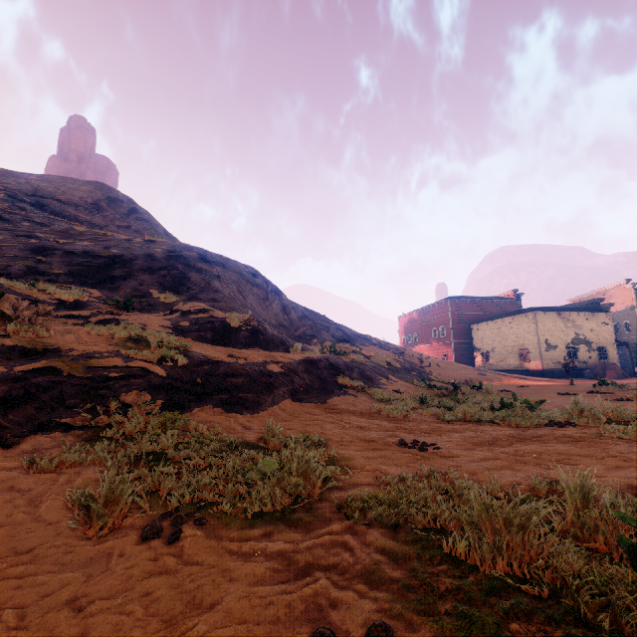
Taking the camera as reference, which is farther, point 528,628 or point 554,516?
point 554,516

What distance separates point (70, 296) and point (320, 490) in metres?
9.96

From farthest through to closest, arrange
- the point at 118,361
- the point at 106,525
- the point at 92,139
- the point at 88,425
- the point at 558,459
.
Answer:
1. the point at 92,139
2. the point at 118,361
3. the point at 88,425
4. the point at 558,459
5. the point at 106,525

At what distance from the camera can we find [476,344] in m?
42.3

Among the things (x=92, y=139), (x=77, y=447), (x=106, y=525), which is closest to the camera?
(x=106, y=525)

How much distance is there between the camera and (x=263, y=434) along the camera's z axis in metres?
5.05

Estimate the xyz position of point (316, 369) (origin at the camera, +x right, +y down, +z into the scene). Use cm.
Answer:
(-8, 160, 995)

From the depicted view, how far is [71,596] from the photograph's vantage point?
1.67 metres

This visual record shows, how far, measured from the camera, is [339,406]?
26.3ft

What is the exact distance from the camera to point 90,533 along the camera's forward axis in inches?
88.0

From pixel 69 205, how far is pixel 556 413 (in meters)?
32.8

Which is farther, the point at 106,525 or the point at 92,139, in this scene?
the point at 92,139

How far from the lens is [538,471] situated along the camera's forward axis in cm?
354

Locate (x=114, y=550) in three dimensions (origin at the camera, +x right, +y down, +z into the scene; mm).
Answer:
(-1321, 1508, 2066)

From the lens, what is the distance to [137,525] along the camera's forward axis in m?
2.39

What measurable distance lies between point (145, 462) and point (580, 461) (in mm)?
5091

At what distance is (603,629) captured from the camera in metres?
1.39

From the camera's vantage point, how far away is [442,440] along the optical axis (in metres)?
5.20

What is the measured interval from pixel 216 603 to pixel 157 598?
12.6 inches

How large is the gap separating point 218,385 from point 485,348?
41.4 metres

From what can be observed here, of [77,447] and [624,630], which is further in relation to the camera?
[77,447]

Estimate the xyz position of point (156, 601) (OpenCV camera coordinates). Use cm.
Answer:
(-83, 146, 164)

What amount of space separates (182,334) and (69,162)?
86888 millimetres
